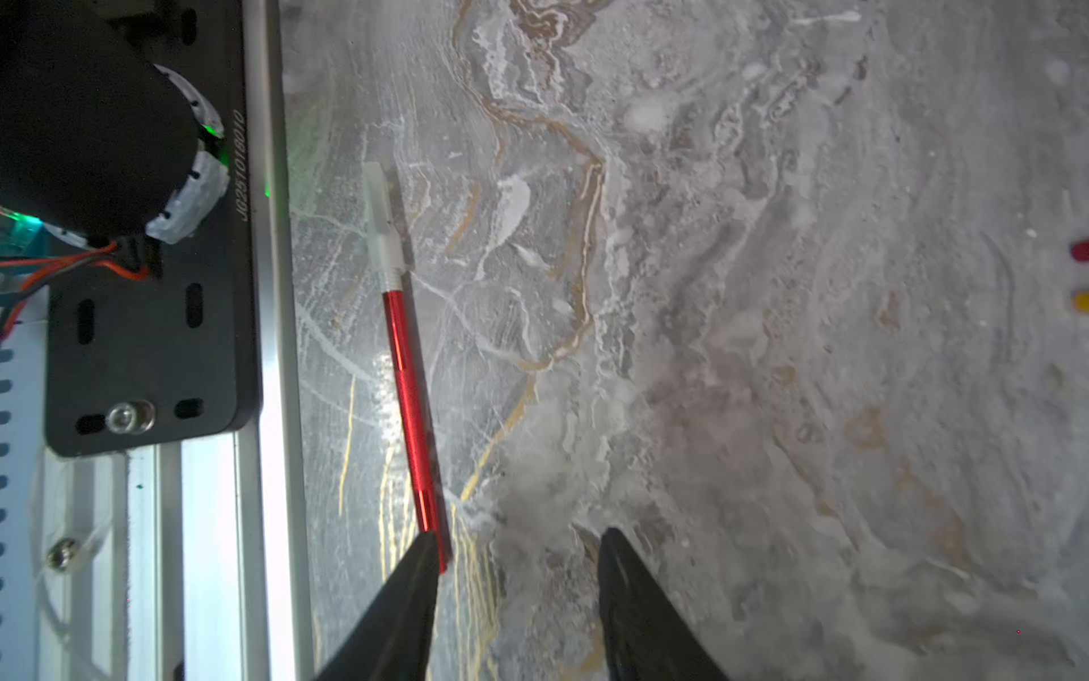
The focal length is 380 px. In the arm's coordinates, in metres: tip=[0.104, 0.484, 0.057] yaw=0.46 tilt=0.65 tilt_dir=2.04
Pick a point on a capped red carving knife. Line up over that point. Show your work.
Capped red carving knife: pixel (407, 395)
Spot straight below the gripper: (526, 509)
Error right in the picture ≈ -0.044 m
Error up in the picture ≈ 0.037 m
Picture right, in the arm's axes = (cos(yaw), sin(yaw)) = (cos(0.46), sin(0.46)) = (0.896, 0.444)
Picture up, in the arm's axes = (-sin(yaw), cos(yaw)) = (-0.444, 0.896)
Move = error right × picture right + error up × picture up = -0.044 × (0.896, 0.444) + 0.037 × (-0.444, 0.896) = (-0.056, 0.014) m
Goal = tip + move = (0.104, 0.484) + (-0.056, 0.014) = (0.048, 0.498) m
Length of the move = √((-0.056)² + 0.014²) = 0.058 m
Lined up to begin with (within 0.02 m)? 0.058 ≥ 0.02, so no
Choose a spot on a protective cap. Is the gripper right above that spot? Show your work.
Protective cap: pixel (380, 224)
Spot straight below the gripper: (526, 509)
Error right in the picture ≈ -0.058 m
Error up in the picture ≈ 0.098 m
Picture right, in the arm's axes = (cos(yaw), sin(yaw)) = (cos(0.46), sin(0.46)) = (0.896, 0.444)
Picture up, in the arm's axes = (-sin(yaw), cos(yaw)) = (-0.444, 0.896)
Move = error right × picture right + error up × picture up = -0.058 × (0.896, 0.444) + 0.098 × (-0.444, 0.896) = (-0.095, 0.062) m
Goal = tip + move = (0.104, 0.484) + (-0.095, 0.062) = (0.009, 0.546) m
Length of the move = √((-0.095)² + 0.062²) = 0.113 m
Lined up (within 0.02 m)? 0.113 ≥ 0.02, so no
